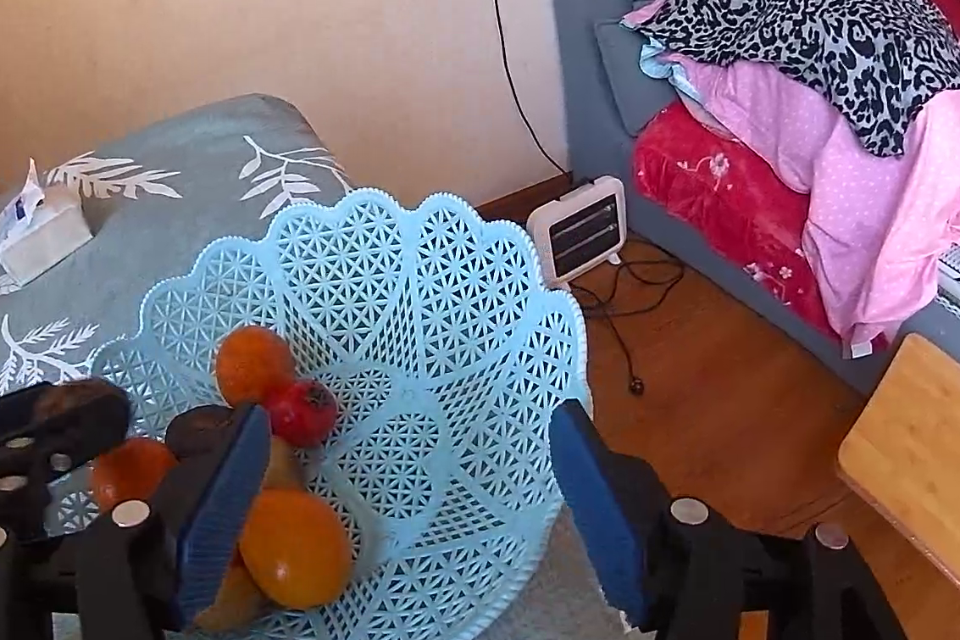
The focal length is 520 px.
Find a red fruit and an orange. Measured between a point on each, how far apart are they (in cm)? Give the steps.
Red fruit: pixel (305, 409), depth ~ 19.9 cm
Orange: pixel (295, 542), depth ~ 14.9 cm
Offset in the image plane ~ 3.3 cm
Depth offset = 19.9 - 14.9 = 5.0 cm
Total distance = sqrt(offset in the image plane**2 + depth offset**2) = sqrt(3.3**2 + 5.0**2) = 6.0 cm
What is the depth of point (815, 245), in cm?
80.6
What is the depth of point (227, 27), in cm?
108.2
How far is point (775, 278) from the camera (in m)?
0.96
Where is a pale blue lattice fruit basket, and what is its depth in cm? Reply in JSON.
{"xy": [441, 343], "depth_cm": 21.5}
